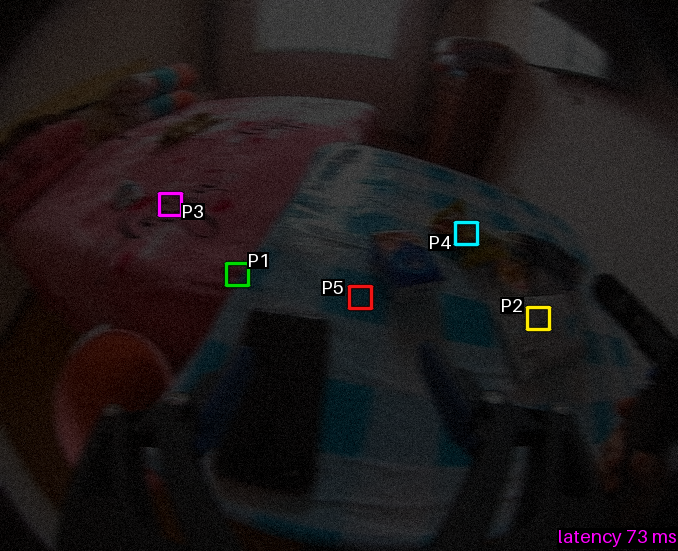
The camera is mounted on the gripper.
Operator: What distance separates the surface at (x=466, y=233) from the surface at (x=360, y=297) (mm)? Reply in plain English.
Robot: Looks like 158 mm.
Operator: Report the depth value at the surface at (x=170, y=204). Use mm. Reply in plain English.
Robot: 503 mm from the camera.
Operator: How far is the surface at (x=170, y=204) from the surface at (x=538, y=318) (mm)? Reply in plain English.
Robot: Just about 702 mm.
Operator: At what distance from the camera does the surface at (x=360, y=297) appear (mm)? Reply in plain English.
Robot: Around 235 mm.
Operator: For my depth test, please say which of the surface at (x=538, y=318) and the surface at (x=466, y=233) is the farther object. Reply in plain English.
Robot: The surface at (x=466, y=233).
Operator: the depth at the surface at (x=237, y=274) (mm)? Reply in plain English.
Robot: It's 360 mm away.
